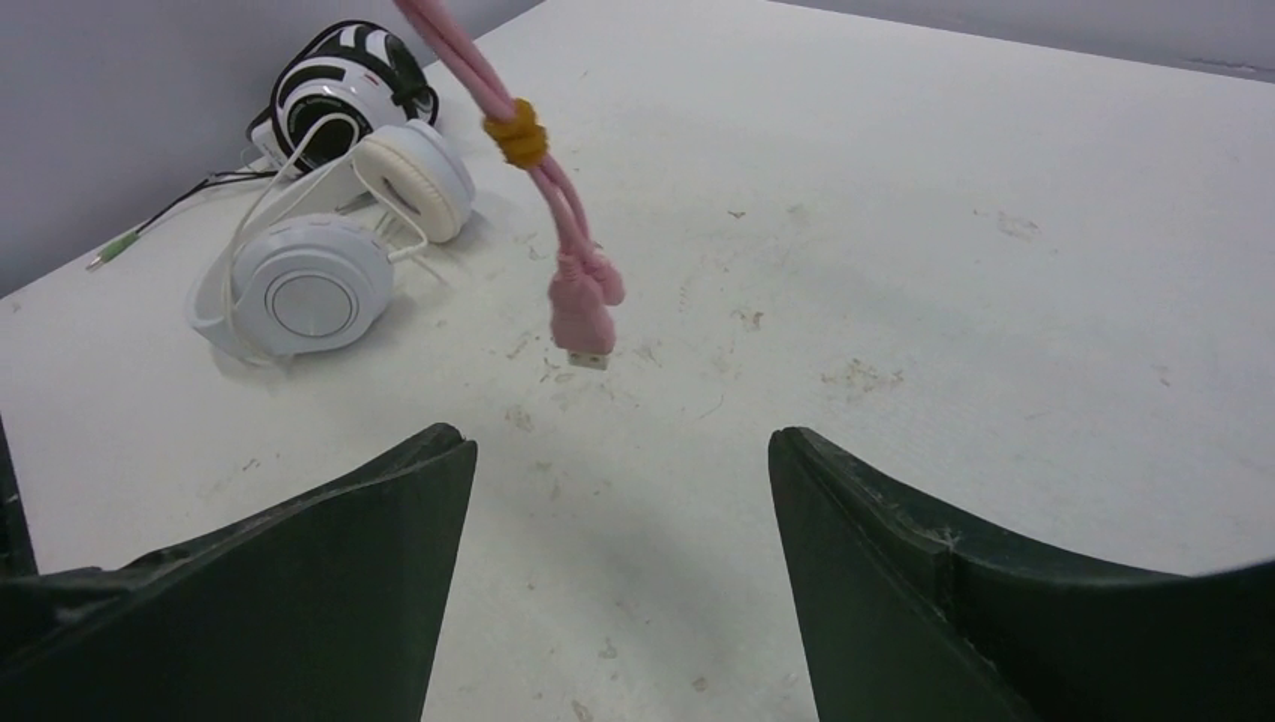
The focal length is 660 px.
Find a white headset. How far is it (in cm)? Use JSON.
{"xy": [289, 294], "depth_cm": 36.4}
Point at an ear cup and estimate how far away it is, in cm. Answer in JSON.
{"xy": [409, 166], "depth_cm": 41.0}
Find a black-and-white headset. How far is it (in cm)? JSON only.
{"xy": [352, 75], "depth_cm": 47.4}
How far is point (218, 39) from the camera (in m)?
0.590
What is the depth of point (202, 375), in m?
0.416
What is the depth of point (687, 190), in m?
0.449
